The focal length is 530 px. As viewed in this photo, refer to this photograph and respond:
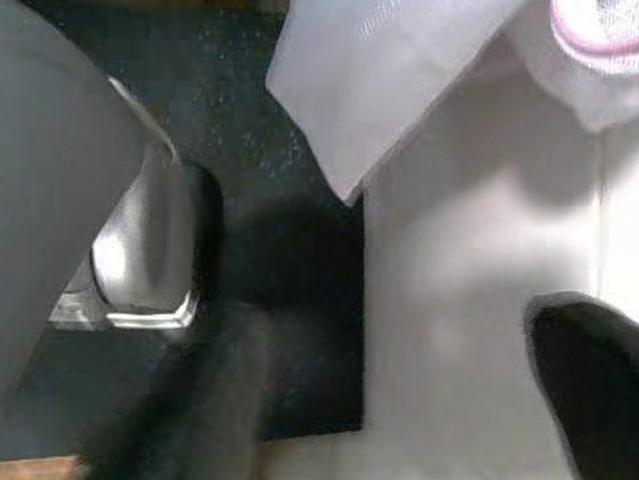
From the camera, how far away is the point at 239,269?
0.65 m

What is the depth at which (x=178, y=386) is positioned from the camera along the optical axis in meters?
0.07

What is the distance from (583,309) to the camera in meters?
0.08

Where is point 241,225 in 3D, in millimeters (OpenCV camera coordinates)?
(-92, -17, 646)

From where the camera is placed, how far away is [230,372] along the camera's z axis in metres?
0.08

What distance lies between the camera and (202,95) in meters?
0.63

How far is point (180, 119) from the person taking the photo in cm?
63.1

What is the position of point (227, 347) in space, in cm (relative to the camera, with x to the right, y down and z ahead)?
(-1.4, 1.6, 8.0)

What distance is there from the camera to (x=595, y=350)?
0.249 ft

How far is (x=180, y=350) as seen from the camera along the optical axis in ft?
0.26

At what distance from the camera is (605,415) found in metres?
0.07
